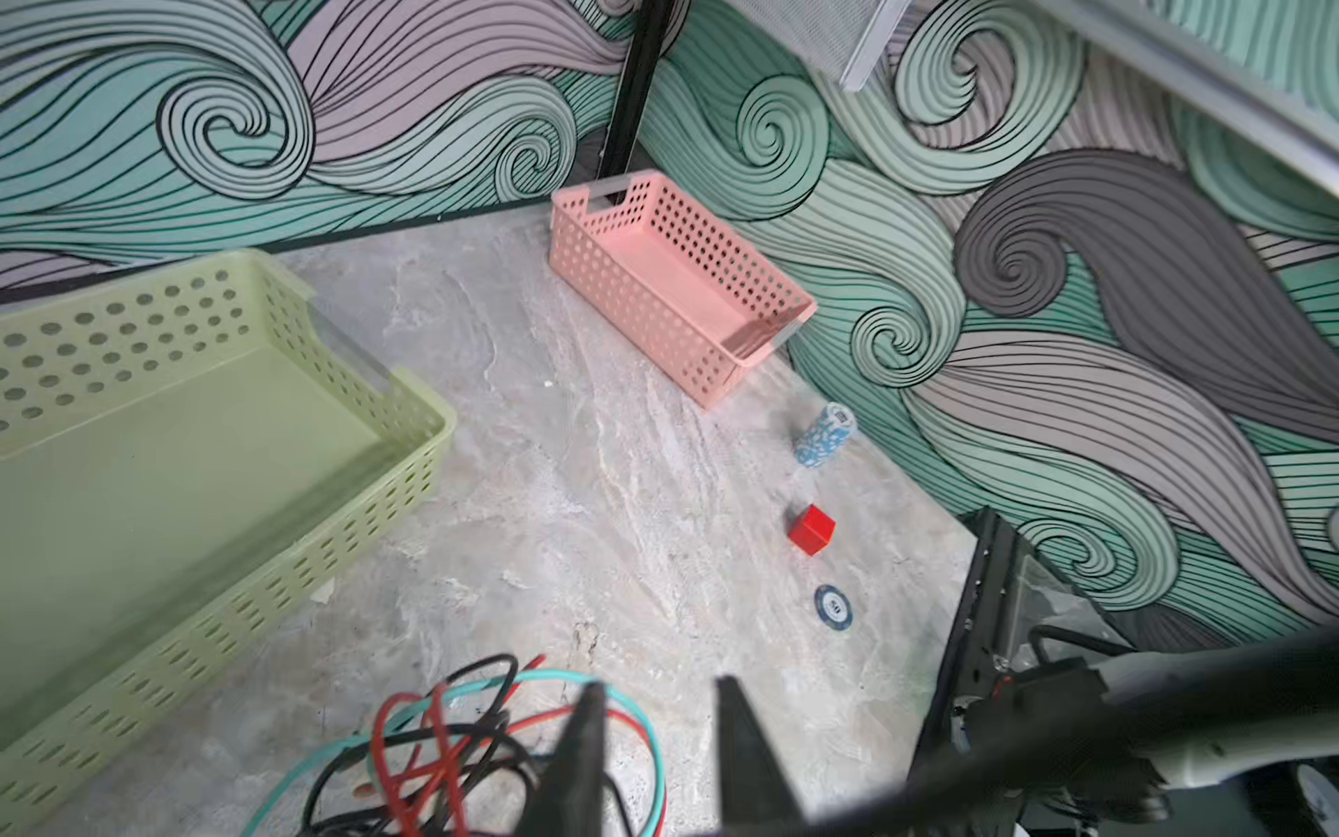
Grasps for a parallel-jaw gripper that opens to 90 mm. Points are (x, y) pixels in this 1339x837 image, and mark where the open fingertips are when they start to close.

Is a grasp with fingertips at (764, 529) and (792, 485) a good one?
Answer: No

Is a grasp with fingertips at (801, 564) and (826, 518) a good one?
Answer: Yes

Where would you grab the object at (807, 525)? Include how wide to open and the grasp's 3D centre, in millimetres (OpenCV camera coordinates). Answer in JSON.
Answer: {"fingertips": [[785, 511], [829, 550]], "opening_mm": 55, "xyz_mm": [150, 99, 479]}

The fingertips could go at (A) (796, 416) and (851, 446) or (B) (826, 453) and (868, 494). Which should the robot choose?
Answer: A

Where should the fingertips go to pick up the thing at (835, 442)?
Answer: [[805, 414], [844, 453]]

